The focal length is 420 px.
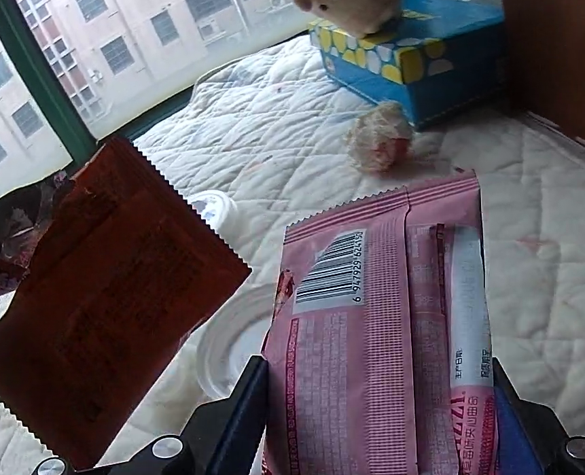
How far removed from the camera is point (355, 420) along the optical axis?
9.6 centimetres

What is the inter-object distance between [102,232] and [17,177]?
748 mm

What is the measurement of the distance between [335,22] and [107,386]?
365mm

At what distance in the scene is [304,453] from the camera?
9.9cm

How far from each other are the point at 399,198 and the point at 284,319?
56 millimetres

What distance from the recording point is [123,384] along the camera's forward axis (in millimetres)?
154

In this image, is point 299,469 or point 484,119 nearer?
point 299,469

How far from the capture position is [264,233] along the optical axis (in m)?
0.368

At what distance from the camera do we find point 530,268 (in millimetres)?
237

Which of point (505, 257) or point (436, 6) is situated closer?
point (505, 257)

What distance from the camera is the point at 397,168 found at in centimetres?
35.7

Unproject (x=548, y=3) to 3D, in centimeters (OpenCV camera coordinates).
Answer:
(19.0, -19.1, 24.7)

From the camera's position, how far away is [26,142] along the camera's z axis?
2.239 feet

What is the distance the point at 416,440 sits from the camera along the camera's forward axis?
0.288 feet

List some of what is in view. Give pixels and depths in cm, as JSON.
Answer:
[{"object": "pink snack wrapper", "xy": [378, 364], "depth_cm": 10.3}]

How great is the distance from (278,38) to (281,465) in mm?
773

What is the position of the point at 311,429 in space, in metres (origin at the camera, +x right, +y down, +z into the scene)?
(0.003, 0.049, 0.100)

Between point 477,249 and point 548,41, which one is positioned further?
point 548,41
